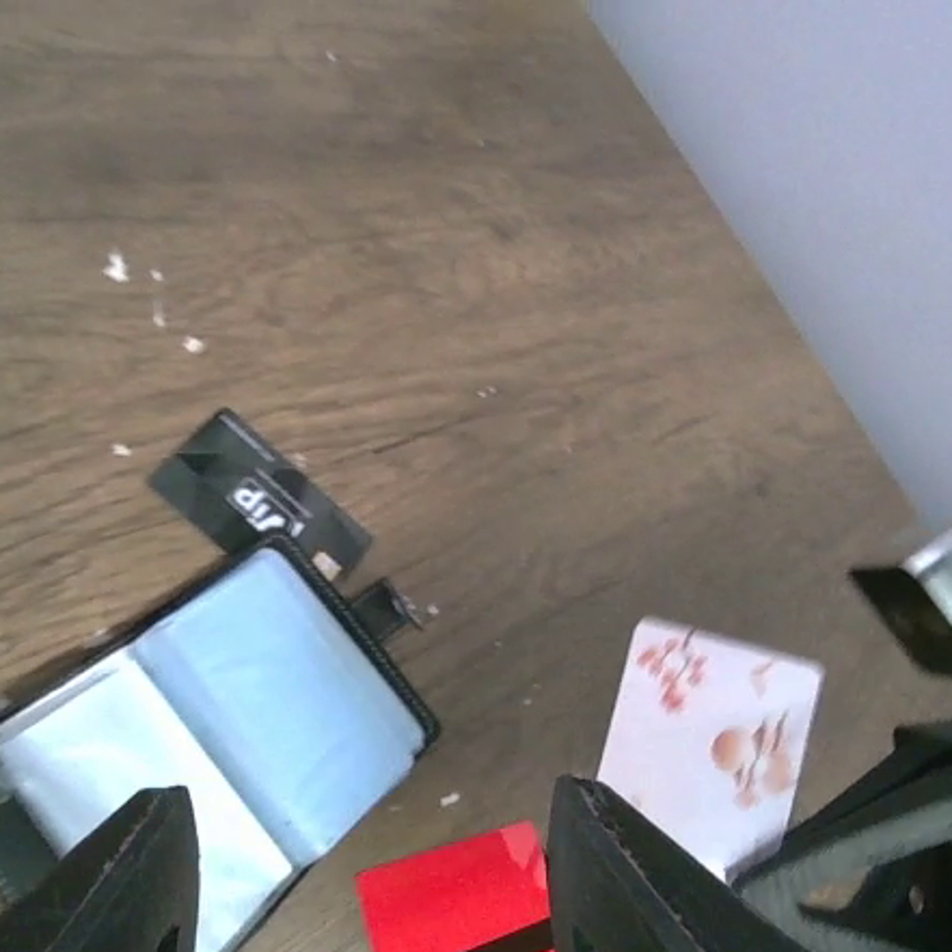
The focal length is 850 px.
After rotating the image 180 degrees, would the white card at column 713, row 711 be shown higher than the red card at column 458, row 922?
No.
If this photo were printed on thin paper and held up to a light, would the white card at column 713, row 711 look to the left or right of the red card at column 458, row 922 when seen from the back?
Left.
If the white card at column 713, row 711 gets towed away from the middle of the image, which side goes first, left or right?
Right.
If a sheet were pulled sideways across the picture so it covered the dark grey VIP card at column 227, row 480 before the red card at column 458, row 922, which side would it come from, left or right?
Left.
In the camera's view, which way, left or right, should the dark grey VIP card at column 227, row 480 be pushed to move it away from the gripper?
Left.
